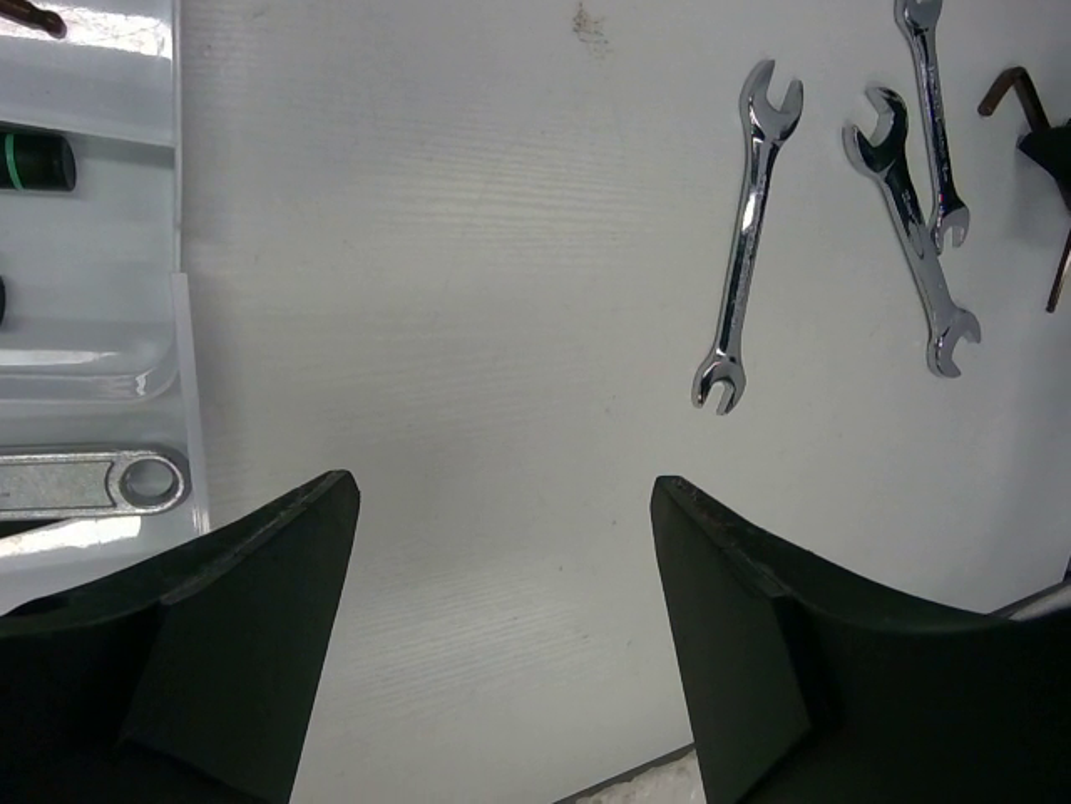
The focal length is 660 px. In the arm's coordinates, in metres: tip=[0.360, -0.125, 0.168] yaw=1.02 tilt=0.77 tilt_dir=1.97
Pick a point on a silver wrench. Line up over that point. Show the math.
Silver wrench: pixel (101, 481)
Where the gripper would land: (345, 367)
Error right in the image ≈ -0.091 m
Error up in the image ≈ -0.031 m
Image right, in the arm's axes = (cos(yaw), sin(yaw)) = (cos(1.02), sin(1.02)) = (0.523, 0.852)
Image up, in the arm's axes = (-sin(yaw), cos(yaw)) = (-0.852, 0.523)
Move = error right × image right + error up × image up = -0.091 × (0.523, 0.852) + (-0.031) × (-0.852, 0.523) = (-0.021, -0.094) m
Target = tip + move = (0.360, -0.125) + (-0.021, -0.094) = (0.339, -0.219) m
Distance to move = √((-0.021)² + (-0.094)²) = 0.096 m
Lined up already (within 0.02 m)? 0.096 ≥ 0.02, so no
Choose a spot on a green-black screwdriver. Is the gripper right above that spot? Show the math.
Green-black screwdriver: pixel (34, 163)
Where the gripper would land: (345, 367)
Error right in the image ≈ -0.091 m
Error up in the image ≈ 0.076 m
Image right, in the arm's axes = (cos(yaw), sin(yaw)) = (cos(1.02), sin(1.02)) = (0.523, 0.852)
Image up, in the arm's axes = (-sin(yaw), cos(yaw)) = (-0.852, 0.523)
Move = error right × image right + error up × image up = -0.091 × (0.523, 0.852) + 0.076 × (-0.852, 0.523) = (-0.112, -0.038) m
Target = tip + move = (0.360, -0.125) + (-0.112, -0.038) = (0.248, -0.163) m
Distance to move = √((-0.112)² + (-0.038)²) = 0.118 m
Lined up (within 0.02 m)? 0.118 ≥ 0.02, so no
